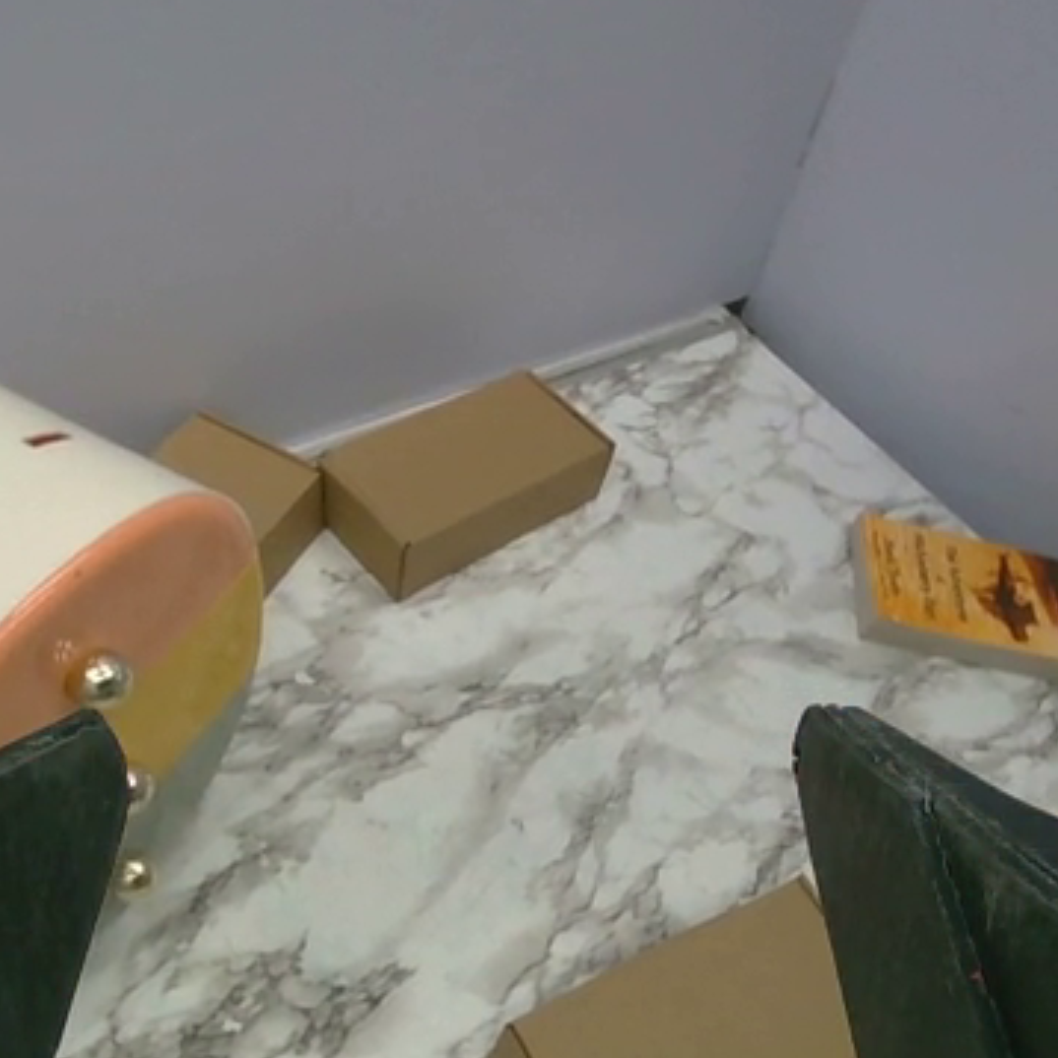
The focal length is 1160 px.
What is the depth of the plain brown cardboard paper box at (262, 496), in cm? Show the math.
Real size ≈ 10.8 cm
Opposite edges: (195, 417), (306, 548)
Size in the image = sqrt((306 - 195)^2 + (548 - 417)^2) = 172 px
Depth = focal length * real size / size in the image = 1160 * 10.8 / 172 = 72.8 cm
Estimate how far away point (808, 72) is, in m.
0.87
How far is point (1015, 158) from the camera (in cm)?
80.4
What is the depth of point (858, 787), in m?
0.13
